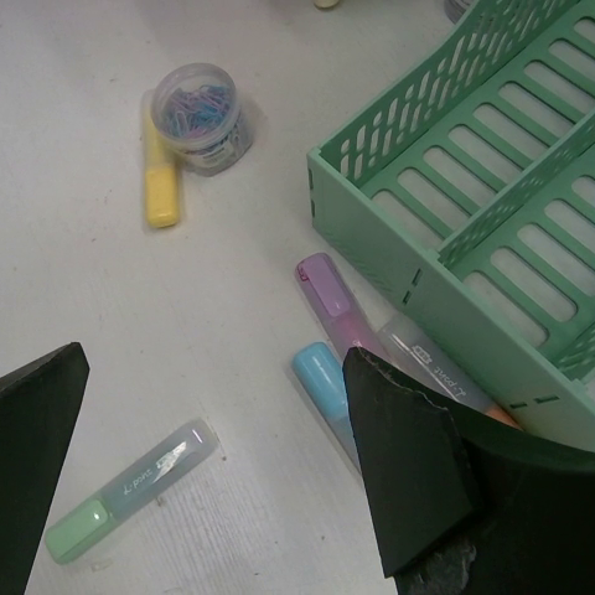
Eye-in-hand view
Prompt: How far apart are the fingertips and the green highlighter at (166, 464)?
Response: approx 17.0 centimeters

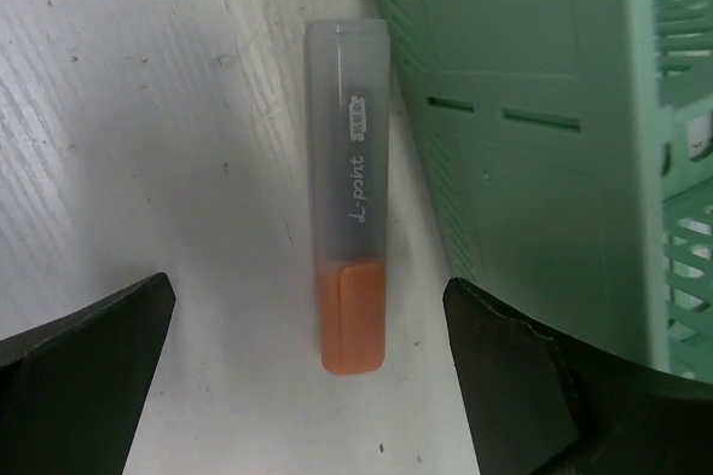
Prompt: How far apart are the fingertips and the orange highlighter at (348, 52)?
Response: approx 7.2 centimeters

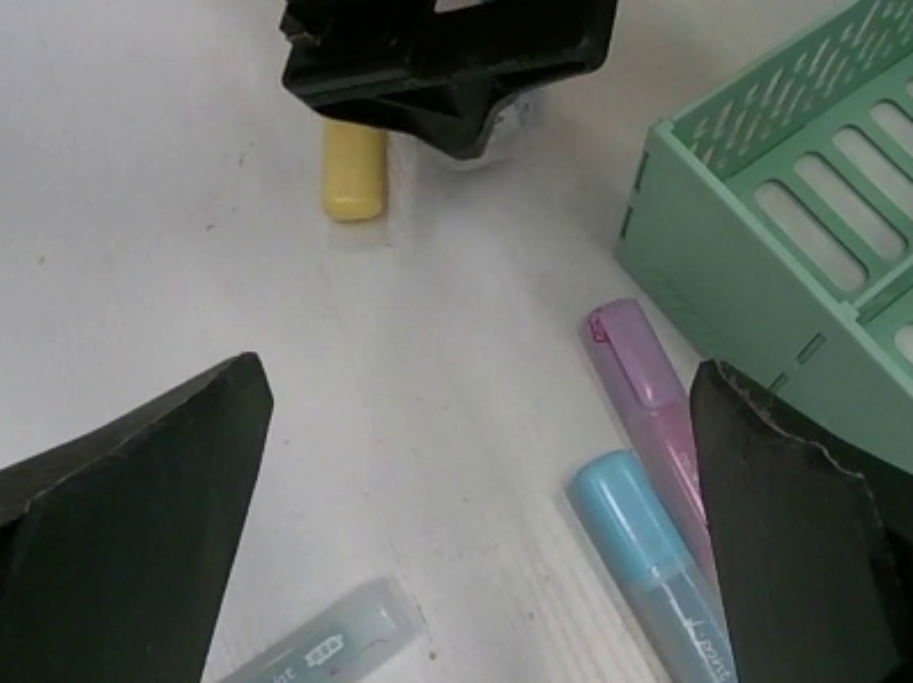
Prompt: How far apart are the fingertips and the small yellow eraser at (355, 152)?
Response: approx 22.4 centimeters

